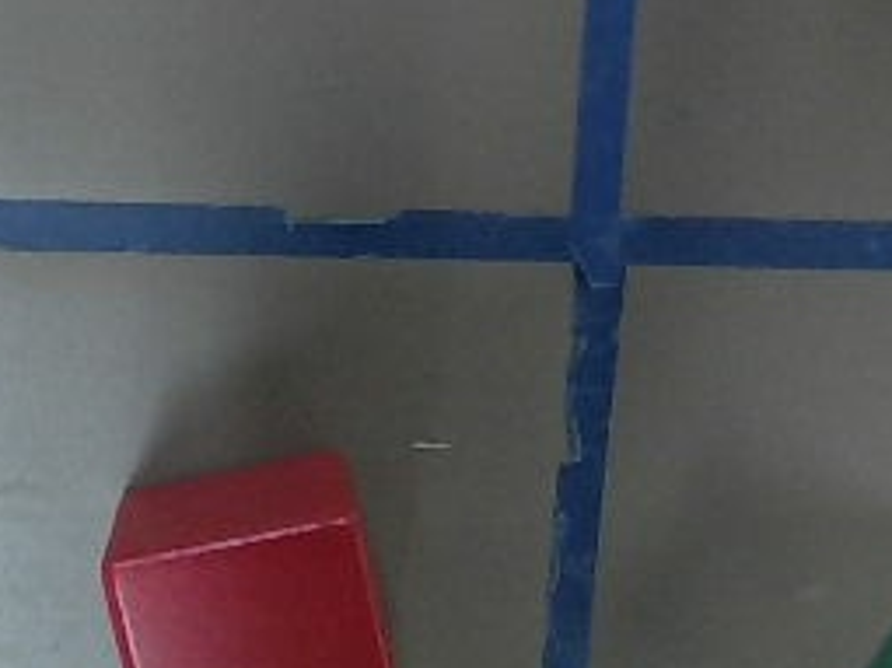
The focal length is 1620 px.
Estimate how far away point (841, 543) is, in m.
0.34
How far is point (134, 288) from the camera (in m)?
0.33
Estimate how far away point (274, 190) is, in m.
0.32
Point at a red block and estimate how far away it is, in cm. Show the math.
Pixel: (243, 589)
Edge pixels: (120, 651), (381, 599)
Size in pixels = √((381 − 120)² + (651 − 599)²) = 266 px
Real size ≈ 4.8 cm
Distance = focal length × real size ÷ size in pixels = 1620 × 4.8 ÷ 266 = 29.2 cm
